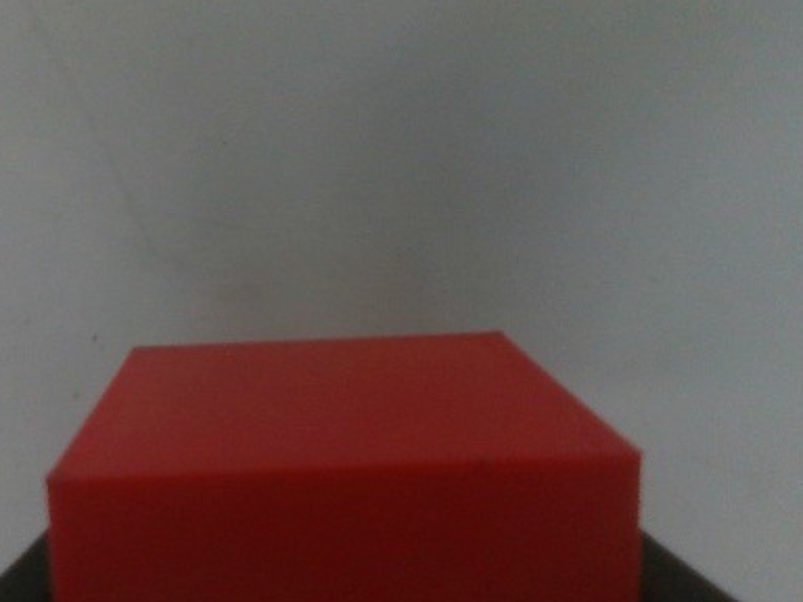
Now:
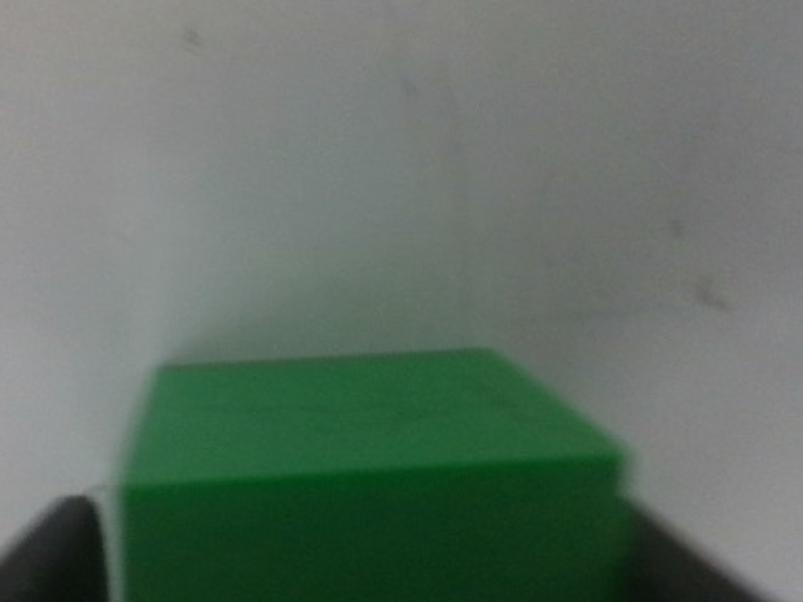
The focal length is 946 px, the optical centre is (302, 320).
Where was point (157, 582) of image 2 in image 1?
moved
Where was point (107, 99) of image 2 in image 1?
out of view
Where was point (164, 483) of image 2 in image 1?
moved
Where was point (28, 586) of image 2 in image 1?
on the gripper
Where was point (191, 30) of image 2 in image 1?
out of view
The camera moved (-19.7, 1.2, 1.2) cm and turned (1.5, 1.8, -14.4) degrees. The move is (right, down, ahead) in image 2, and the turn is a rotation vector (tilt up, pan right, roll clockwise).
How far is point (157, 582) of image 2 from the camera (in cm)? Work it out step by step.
In image 1: it moved, so can't triangulate
Estimated depth ≈ 9.6 cm
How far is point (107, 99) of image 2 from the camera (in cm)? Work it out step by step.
In image 1: out of view, so can't triangulate
Estimated depth ≈ 13.0 cm
